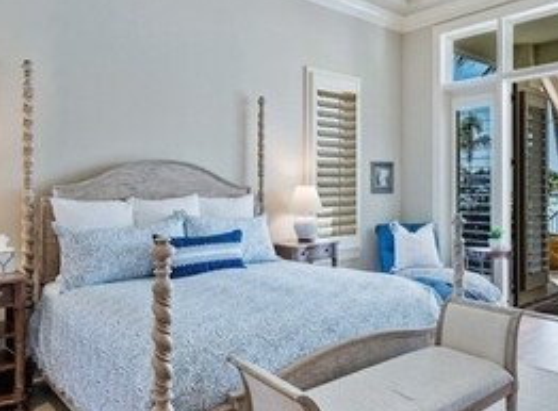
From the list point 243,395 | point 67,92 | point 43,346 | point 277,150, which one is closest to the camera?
point 243,395

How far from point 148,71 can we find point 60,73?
2.14 ft

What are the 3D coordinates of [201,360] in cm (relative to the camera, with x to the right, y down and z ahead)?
(-28, 57, 195)

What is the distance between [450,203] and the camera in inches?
223

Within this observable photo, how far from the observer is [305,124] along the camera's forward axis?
503 cm

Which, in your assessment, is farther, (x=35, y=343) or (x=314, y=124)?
(x=314, y=124)

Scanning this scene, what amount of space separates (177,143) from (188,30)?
0.95 metres

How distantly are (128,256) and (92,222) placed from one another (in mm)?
419

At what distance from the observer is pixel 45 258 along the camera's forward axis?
11.6ft

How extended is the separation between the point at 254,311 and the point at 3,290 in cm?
158

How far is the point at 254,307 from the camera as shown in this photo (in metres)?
2.43

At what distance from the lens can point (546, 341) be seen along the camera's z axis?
4.15 m

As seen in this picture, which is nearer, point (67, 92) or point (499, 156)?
point (67, 92)

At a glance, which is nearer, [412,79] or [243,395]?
[243,395]

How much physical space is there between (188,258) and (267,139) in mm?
1804

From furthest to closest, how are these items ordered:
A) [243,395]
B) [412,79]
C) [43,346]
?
[412,79] > [43,346] > [243,395]

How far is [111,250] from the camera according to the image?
3.19 metres

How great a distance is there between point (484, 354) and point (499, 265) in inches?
122

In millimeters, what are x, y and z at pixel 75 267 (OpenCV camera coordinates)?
(-1192, 355, 3140)

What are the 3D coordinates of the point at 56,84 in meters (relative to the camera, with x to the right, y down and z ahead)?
(-1.52, -0.86, 3.61)

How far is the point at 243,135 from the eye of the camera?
459cm

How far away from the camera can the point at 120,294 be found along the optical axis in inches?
110

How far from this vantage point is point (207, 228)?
3591 mm
